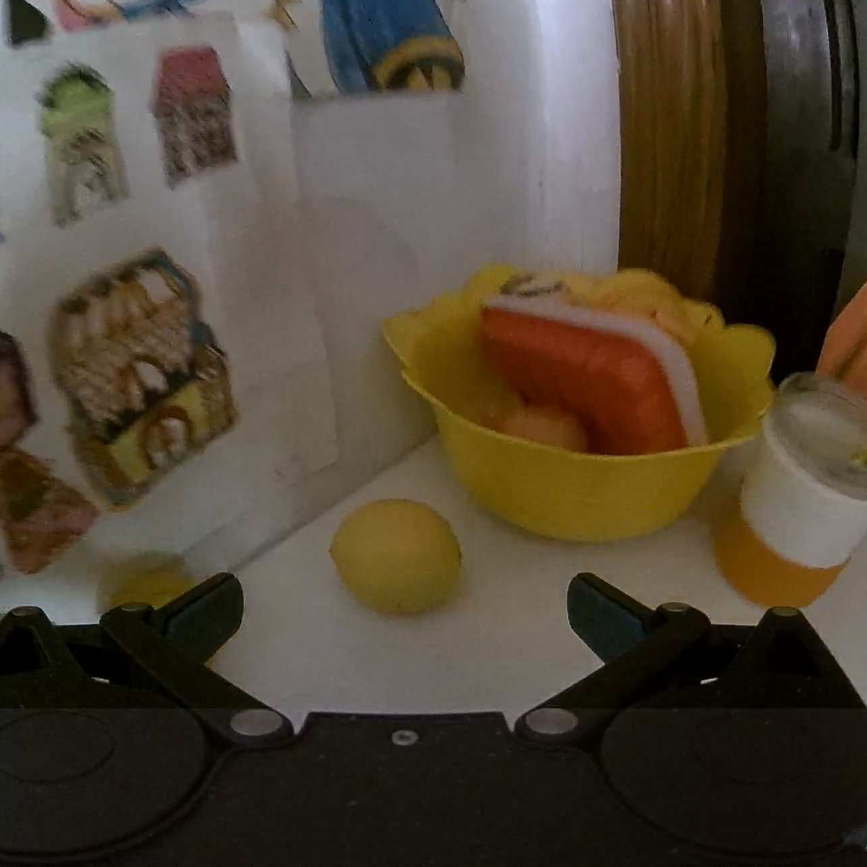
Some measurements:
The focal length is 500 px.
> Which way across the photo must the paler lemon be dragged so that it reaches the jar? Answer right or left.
Right
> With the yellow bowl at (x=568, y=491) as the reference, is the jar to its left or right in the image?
Right
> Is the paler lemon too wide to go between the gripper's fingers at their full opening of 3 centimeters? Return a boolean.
True
